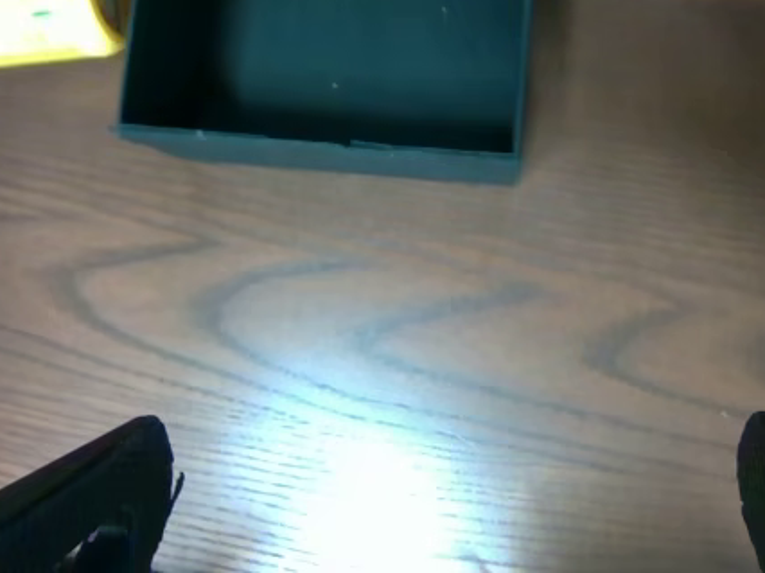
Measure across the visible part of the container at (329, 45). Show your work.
Physical size ≈ 21.3 cm
Edges: (132, 25), (526, 56)
Size in pixels = √((526 - 132)² + (56 - 25)²) = 395 px
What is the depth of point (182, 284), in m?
0.355
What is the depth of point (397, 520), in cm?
33.9
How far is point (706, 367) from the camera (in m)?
0.332
